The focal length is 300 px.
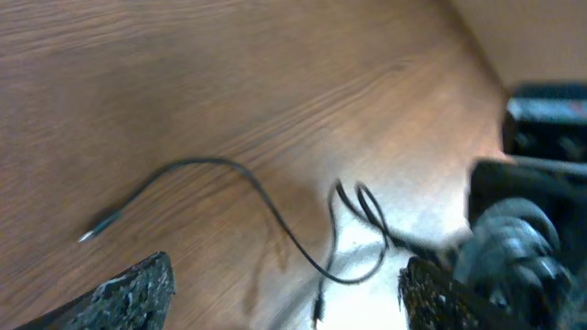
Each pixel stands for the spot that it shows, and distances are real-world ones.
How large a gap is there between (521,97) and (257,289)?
0.767 feet

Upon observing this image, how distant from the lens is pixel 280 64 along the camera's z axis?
0.361 metres

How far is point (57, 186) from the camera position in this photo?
0.207 metres

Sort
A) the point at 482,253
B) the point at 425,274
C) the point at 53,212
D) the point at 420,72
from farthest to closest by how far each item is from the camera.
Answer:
the point at 420,72 → the point at 53,212 → the point at 482,253 → the point at 425,274

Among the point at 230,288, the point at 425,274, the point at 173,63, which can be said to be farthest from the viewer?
the point at 173,63

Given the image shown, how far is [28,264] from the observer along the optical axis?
0.187 metres

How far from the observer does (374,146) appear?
0.408m

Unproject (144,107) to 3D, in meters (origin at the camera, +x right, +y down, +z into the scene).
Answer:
(-0.129, -0.050, 0.258)

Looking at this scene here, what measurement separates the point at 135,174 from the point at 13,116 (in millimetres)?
86

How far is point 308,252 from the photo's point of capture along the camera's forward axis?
300 mm

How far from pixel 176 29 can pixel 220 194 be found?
0.173 metres

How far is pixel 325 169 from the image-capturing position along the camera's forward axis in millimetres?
347

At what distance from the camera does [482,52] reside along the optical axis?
77.2 cm

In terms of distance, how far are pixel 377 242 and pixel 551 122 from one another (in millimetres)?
237

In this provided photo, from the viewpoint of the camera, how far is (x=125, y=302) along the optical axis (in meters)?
0.069

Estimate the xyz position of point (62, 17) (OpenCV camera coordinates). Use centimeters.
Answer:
(-19.0, -12.1, 24.4)

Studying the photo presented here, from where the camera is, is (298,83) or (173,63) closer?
(173,63)

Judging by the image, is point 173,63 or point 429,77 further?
point 429,77

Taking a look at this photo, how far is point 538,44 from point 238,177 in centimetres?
80.9

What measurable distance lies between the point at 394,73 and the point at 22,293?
0.516 meters

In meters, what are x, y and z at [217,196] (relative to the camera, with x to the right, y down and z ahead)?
(-0.068, 0.028, 0.267)

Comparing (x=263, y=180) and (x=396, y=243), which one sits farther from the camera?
(x=396, y=243)

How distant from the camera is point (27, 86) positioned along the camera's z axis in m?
0.217
